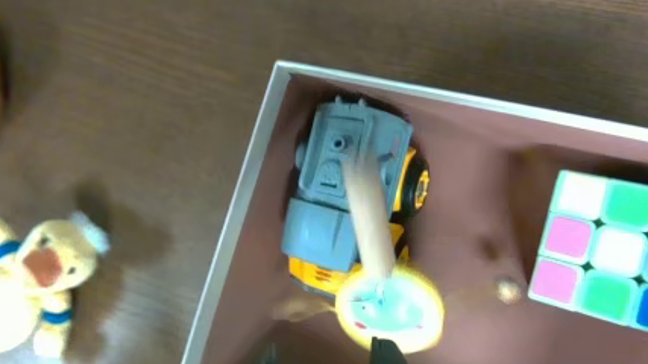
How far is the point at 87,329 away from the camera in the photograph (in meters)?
0.37

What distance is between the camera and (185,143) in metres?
0.36

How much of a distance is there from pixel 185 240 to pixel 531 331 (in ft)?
0.75

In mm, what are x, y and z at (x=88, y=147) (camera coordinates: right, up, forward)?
(-194, 28, 399)

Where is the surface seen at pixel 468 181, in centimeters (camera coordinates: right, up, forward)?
(8.1, 0.0, 28.0)

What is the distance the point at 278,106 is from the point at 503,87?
0.13m

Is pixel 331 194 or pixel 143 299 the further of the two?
pixel 143 299

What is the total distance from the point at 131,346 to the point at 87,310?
0.05 meters

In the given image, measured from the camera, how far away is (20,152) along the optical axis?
43.1 cm

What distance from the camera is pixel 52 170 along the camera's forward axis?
0.41 meters

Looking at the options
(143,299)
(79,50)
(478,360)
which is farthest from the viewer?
(79,50)

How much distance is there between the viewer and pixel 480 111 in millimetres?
206

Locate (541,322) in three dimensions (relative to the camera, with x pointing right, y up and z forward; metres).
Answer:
(0.112, -0.073, 0.257)

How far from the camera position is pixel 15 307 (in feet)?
1.12

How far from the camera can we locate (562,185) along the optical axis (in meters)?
0.21

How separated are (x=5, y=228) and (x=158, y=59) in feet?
0.56

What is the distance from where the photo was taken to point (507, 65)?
28.4cm

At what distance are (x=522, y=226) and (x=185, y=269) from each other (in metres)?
0.22

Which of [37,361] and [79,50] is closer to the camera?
[37,361]

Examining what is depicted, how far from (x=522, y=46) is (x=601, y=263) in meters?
0.14

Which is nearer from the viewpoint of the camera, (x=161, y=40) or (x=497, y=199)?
(x=497, y=199)

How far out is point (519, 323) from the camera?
0.854ft

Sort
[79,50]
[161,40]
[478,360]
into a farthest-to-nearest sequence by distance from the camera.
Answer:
[79,50] → [161,40] → [478,360]
